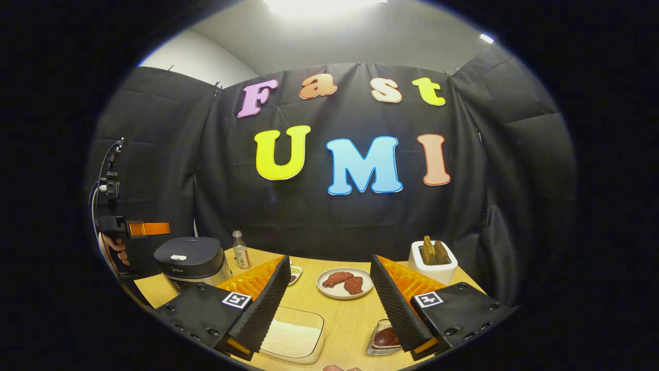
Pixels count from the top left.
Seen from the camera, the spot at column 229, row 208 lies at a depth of 0.81m.
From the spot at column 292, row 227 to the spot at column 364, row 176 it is 0.45m.
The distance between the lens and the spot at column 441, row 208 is 0.71m.
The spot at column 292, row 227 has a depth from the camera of 0.78m.
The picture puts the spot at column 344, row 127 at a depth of 0.77m.
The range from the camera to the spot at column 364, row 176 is 0.75m.
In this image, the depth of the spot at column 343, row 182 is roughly 0.76m.
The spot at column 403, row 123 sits 0.75m from the camera.
